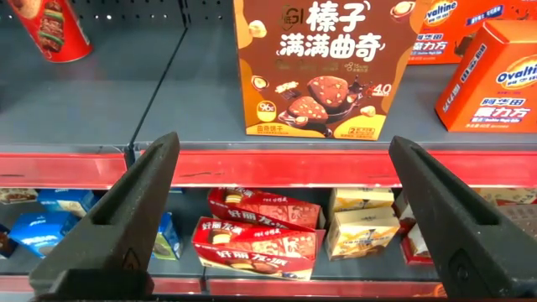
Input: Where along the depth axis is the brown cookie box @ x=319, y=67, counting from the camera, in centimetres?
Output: About 21.9 cm
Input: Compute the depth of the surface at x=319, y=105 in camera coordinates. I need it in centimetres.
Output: About 24.8 cm
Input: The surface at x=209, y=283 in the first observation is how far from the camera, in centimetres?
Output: About 58.8 cm
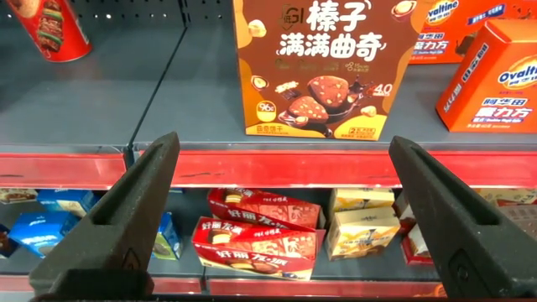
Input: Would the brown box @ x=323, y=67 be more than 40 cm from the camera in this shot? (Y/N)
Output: N
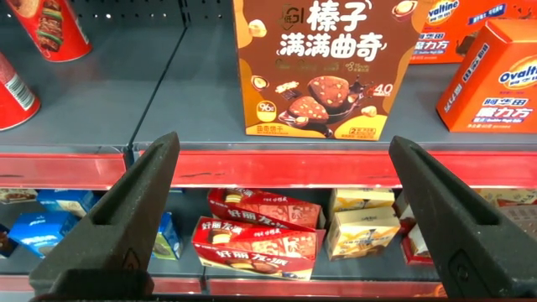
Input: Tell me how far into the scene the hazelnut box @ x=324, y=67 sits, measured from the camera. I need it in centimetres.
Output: About 21.7 cm
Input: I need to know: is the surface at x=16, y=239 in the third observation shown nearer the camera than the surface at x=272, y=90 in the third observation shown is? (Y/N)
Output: N
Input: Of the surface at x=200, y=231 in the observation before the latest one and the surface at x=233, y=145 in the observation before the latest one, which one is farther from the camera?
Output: The surface at x=200, y=231 in the observation before the latest one
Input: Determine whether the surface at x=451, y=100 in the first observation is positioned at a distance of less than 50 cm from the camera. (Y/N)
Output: Y
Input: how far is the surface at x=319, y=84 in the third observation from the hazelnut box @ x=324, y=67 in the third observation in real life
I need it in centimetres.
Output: About 1.6 cm
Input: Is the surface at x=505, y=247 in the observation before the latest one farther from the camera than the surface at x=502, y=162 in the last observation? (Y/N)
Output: N
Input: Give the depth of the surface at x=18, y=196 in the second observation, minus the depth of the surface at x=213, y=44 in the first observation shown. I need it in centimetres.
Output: 24.2 cm
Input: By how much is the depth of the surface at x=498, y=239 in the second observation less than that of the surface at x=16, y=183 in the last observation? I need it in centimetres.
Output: 23.6 cm
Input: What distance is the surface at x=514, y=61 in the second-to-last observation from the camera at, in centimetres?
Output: About 22.3 cm
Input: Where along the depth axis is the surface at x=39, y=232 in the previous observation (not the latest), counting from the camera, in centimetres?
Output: About 52.4 cm
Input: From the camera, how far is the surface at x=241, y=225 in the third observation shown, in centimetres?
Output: About 53.9 cm
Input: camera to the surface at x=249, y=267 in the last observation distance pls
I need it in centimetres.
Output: About 56.0 cm
